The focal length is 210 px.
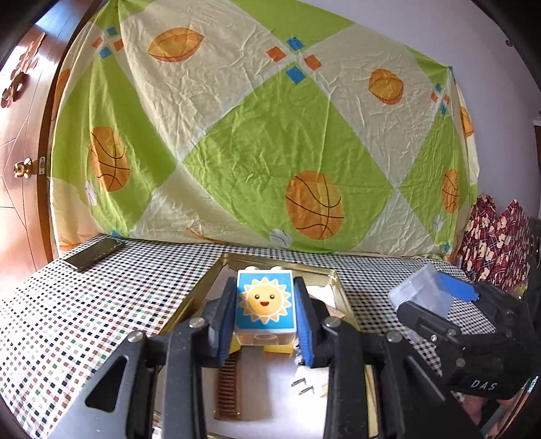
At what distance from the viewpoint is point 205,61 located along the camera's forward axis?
0.334 meters

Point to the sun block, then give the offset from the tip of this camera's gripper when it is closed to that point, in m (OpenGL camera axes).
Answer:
[265, 306], offset (0.001, -0.004, 0.030)

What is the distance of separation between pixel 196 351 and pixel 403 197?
61.7 cm

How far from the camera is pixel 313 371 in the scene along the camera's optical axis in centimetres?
16.0

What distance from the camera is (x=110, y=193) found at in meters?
0.388

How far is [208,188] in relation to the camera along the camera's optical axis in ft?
1.454

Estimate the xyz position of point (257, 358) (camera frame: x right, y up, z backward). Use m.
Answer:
(-0.007, -0.140, -0.195)

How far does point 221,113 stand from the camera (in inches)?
15.01

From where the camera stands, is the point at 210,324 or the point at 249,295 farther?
the point at 249,295

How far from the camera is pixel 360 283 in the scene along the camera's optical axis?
400 mm

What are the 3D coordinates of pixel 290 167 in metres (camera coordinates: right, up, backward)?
(0.057, 0.139, -0.434)

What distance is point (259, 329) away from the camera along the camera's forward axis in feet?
0.305

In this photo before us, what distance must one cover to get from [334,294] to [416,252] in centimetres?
46.6

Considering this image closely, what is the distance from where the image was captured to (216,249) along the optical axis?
482mm

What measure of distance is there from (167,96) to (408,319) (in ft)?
1.759

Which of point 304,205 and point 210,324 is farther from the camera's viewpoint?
point 304,205

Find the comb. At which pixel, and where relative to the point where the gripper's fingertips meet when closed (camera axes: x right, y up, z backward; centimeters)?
(230,388), offset (-2.9, -10.3, -0.9)

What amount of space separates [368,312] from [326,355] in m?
0.300

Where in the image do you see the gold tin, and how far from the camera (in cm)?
[216,270], 32.2 cm

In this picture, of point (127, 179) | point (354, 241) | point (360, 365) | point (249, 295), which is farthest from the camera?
point (354, 241)
